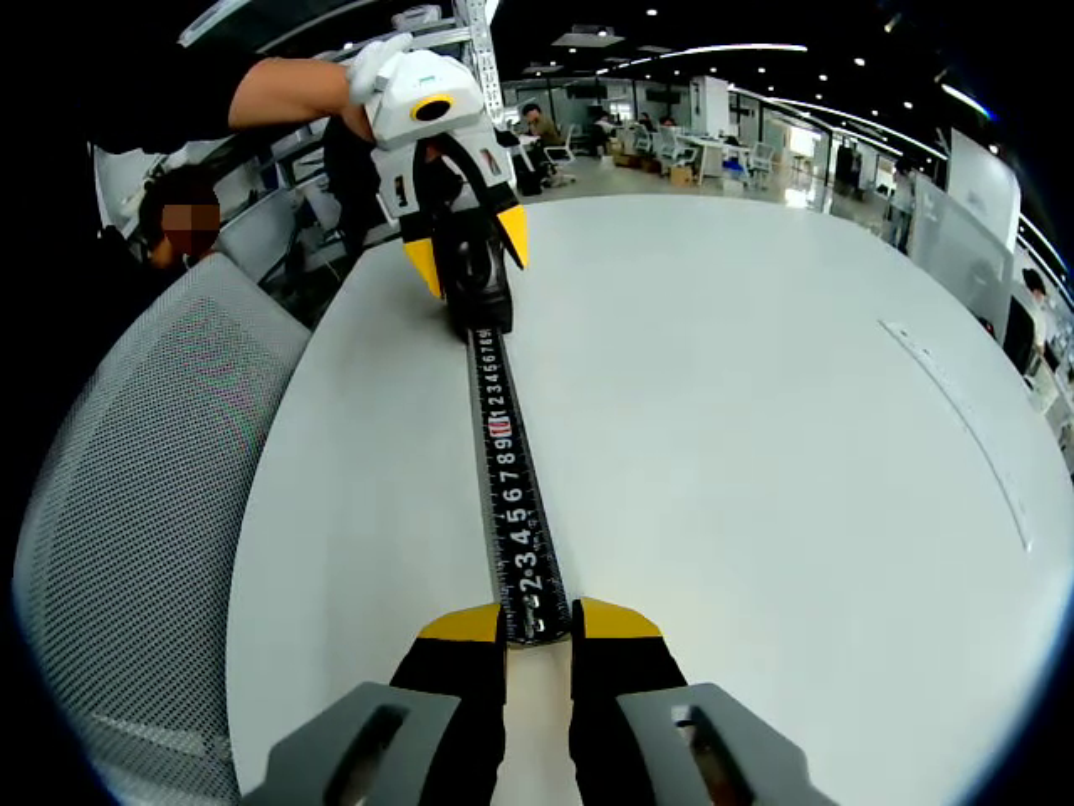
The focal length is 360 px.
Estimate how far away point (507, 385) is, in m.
0.20
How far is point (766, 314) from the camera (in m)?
0.23
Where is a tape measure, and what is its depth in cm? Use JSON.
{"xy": [534, 603], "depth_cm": 11.4}
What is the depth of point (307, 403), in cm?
23.5
